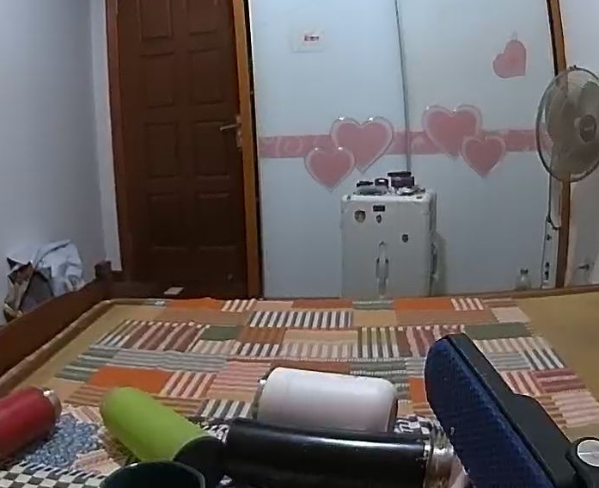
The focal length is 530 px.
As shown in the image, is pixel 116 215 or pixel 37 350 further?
pixel 116 215

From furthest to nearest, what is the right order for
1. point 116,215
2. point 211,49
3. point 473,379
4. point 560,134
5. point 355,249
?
point 116,215, point 211,49, point 355,249, point 560,134, point 473,379

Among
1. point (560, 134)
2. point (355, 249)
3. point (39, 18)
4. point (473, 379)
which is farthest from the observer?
point (39, 18)

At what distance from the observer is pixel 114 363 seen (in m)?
1.183

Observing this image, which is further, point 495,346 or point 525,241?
point 525,241

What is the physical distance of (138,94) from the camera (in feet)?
9.695

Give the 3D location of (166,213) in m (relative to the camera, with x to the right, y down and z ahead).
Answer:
(-0.787, -0.175, 3.081)

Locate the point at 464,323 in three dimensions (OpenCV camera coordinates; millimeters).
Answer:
(458, 220, 1407)

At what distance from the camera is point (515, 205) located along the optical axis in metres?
2.355

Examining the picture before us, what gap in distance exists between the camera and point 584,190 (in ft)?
6.903

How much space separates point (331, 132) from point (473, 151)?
666mm

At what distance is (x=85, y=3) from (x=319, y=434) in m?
3.074

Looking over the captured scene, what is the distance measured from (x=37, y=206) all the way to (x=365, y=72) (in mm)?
1663

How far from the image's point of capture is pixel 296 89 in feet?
7.696

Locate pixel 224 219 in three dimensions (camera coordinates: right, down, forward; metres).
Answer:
(-0.431, -0.138, 3.050)

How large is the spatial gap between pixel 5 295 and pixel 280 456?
1.988 m

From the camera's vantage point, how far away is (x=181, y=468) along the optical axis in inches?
14.12

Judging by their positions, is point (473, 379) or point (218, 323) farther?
point (218, 323)

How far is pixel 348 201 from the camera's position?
207.8 cm

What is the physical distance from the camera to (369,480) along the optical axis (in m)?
0.430

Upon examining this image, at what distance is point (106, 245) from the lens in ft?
10.261

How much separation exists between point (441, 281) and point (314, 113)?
3.189 ft

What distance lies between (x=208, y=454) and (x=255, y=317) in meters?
1.064
